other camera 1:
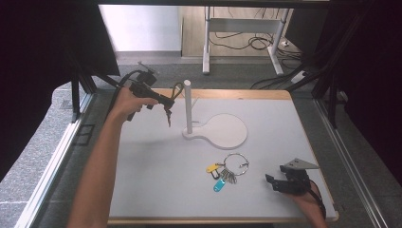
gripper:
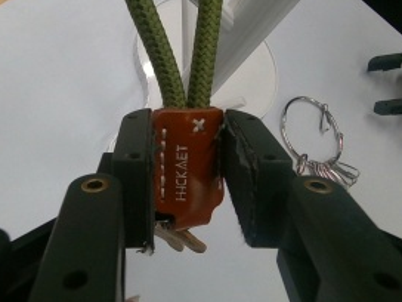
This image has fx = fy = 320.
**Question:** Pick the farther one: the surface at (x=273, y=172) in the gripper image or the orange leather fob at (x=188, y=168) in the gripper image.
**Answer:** the orange leather fob at (x=188, y=168) in the gripper image

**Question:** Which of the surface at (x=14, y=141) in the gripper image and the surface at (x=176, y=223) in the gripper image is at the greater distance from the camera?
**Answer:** the surface at (x=14, y=141) in the gripper image

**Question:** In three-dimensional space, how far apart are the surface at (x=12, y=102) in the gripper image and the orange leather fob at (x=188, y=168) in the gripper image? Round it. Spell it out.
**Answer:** twenty-three centimetres

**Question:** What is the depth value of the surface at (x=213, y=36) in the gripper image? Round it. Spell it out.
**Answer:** ten centimetres

